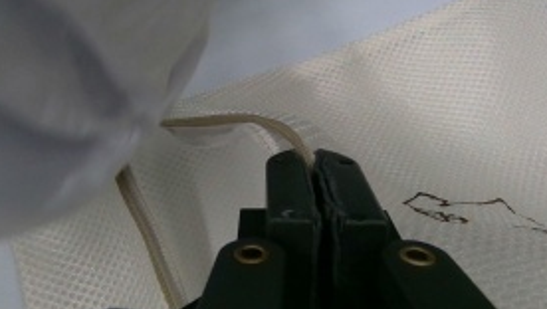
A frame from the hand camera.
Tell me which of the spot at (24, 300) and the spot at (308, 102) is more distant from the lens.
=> the spot at (308, 102)
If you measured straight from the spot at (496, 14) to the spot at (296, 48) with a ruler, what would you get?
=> 12.9 cm
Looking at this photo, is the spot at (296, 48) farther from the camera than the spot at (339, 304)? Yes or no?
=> yes
